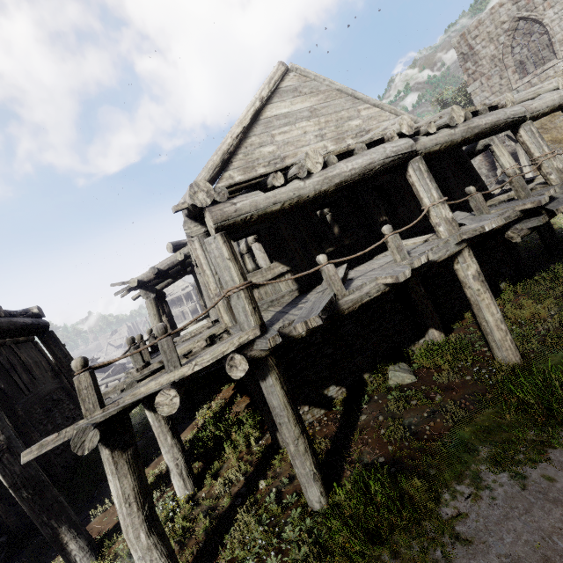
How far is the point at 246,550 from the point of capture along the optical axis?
4133 millimetres

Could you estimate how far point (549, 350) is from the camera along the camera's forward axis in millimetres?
5723

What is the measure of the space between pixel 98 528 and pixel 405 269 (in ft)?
26.8

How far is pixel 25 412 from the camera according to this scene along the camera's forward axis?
31.4 feet

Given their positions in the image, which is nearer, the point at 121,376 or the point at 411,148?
the point at 411,148

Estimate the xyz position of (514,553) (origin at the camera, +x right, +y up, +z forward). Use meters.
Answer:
(2.28, -2.67, 2.76)

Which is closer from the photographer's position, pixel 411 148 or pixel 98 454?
pixel 411 148

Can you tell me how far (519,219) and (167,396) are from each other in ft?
27.9

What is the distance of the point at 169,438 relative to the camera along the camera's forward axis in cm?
586

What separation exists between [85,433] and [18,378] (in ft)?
32.3

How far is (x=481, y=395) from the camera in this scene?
5316 mm

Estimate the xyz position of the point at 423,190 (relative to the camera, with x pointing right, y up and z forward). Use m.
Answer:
(2.97, 1.90, 5.88)

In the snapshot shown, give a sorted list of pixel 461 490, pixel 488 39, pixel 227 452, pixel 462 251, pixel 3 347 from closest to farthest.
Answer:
1. pixel 461 490
2. pixel 462 251
3. pixel 227 452
4. pixel 3 347
5. pixel 488 39

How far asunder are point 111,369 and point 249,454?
3304 centimetres

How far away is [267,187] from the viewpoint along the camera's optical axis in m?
5.38

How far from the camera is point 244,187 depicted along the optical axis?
18.1 ft

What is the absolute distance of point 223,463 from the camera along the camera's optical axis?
6.59 meters

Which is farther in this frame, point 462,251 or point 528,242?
point 528,242

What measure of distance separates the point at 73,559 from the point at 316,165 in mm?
8307

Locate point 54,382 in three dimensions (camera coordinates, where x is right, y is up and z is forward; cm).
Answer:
(-995, -441, 1232)

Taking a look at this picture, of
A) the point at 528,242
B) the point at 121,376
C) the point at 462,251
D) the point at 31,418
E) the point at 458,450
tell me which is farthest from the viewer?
the point at 121,376

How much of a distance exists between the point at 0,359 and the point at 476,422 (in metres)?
14.1

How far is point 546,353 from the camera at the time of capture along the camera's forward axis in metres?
5.48
